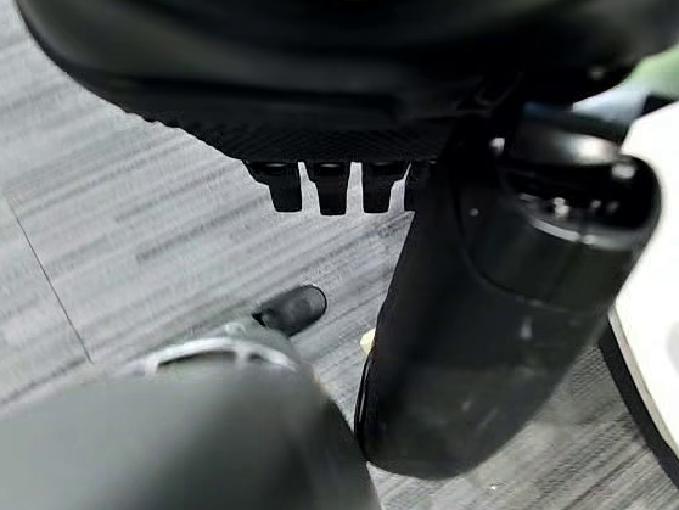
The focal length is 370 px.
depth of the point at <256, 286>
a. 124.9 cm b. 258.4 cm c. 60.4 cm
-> c
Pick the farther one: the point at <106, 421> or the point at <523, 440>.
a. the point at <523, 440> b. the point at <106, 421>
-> a
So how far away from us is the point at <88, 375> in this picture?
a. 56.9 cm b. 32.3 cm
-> a
